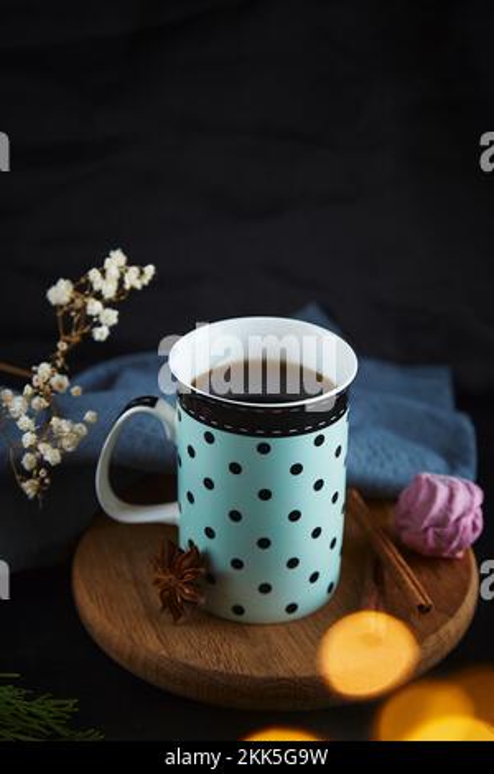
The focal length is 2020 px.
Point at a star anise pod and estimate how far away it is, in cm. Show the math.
Pixel: (178, 578)
Endpoints: (170, 540), (180, 618)
Size in pixels = sqrt((180 - 170)**2 + (618 - 540)**2) = 79 px
Actual size ~ 3.2 cm
Distance from the camera = focal length * actual size / size in pixels = 2020 * 3.2 / 79 = 81.8 cm
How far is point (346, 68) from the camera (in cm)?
105.9
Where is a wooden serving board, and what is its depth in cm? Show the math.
Pixel: (244, 646)
Endpoints: (79, 613), (465, 629)
Size in pixels = sqrt((465 - 79)**2 + (629 - 613)**2) = 386 px
Actual size ~ 15.9 cm
Distance from the camera = focal length * actual size / size in pixels = 2020 * 15.9 / 386 = 83.2 cm
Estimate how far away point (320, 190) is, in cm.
108.6
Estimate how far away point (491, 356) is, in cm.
107.4
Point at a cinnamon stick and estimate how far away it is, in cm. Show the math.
Pixel: (389, 555)
Endpoints: (348, 493), (428, 611)
Size in pixels = sqrt((428 - 348)**2 + (611 - 493)**2) = 143 px
Actual size ~ 6.1 cm
Distance from the camera = focal length * actual size / size in pixels = 2020 * 6.1 / 143 = 86.2 cm
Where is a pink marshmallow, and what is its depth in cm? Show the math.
Pixel: (440, 514)
Endpoints: (396, 522), (481, 508)
Size in pixels = sqrt((481 - 396)**2 + (522 - 508)**2) = 86 px
Actual size ~ 3.7 cm
Distance from the camera = focal length * actual size / size in pixels = 2020 * 3.7 / 86 = 86.9 cm
